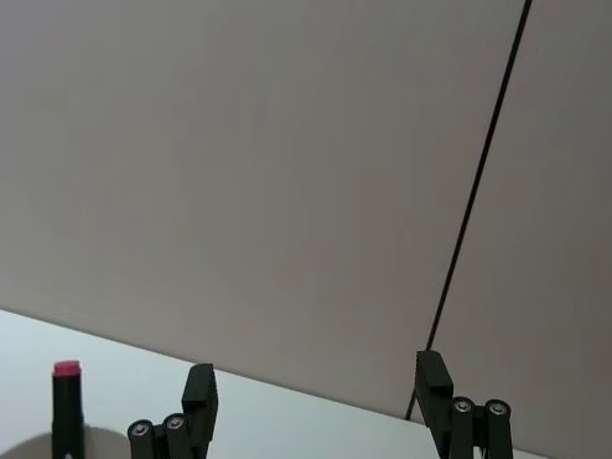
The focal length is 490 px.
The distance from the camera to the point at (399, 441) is 43.9 cm.
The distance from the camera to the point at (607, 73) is 31.3 cm.
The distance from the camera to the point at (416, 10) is 32.7 cm.
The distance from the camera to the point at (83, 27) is 38.8 cm.
